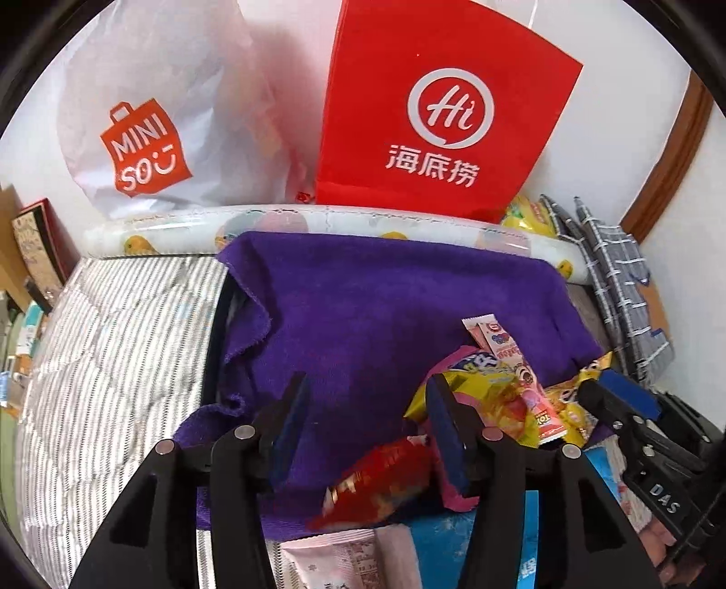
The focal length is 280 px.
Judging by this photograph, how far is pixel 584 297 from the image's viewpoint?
1.077 feet

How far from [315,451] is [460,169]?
279 mm

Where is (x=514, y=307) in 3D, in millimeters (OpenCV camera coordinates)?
(153, 0, 264)

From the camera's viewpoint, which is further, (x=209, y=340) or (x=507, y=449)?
(x=209, y=340)

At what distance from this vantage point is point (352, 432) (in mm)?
164

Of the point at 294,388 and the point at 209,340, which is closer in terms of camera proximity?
the point at 294,388

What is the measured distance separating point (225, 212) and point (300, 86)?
185 mm

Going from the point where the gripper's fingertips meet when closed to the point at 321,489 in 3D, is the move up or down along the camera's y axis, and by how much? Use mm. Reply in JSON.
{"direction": "down", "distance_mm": 70}

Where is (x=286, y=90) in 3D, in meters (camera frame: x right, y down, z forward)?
(-0.096, -0.255, 0.244)

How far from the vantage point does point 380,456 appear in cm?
10.3

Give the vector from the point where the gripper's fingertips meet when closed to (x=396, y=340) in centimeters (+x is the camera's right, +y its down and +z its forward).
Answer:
(2.2, -1.0, 8.4)

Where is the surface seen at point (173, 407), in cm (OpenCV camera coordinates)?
(-13.2, 6.7, 14.7)

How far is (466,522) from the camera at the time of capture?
92 millimetres

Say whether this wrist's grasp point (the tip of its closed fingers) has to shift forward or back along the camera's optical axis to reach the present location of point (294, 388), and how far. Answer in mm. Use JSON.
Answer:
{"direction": "back", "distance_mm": 28}

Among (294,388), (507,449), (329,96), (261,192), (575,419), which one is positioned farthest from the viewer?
(261,192)

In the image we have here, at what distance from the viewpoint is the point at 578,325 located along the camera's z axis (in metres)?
0.234

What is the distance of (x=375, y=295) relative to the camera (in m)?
0.237

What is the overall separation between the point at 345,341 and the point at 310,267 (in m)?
0.072

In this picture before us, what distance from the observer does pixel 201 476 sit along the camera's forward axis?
0.062m

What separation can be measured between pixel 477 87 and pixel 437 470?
28.8 centimetres

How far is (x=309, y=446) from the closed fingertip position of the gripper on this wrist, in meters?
0.064

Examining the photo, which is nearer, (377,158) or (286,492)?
(286,492)

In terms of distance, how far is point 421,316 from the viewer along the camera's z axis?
0.234 metres

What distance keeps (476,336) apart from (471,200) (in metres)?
0.159

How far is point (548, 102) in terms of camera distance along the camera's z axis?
17.4 cm

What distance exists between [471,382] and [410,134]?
0.720 ft

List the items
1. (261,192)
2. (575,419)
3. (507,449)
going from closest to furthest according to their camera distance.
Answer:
(507,449) → (575,419) → (261,192)
